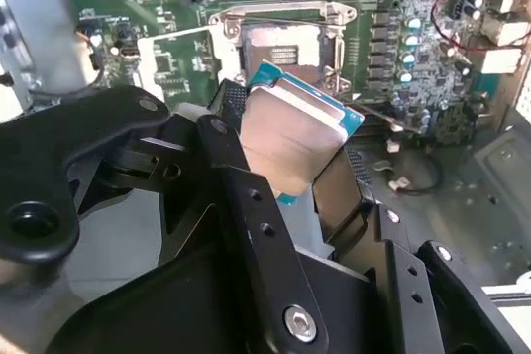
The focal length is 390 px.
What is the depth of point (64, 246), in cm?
6.0
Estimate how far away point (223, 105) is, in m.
0.125
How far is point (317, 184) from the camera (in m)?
0.155
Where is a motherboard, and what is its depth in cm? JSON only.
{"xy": [187, 0], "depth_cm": 24.7}
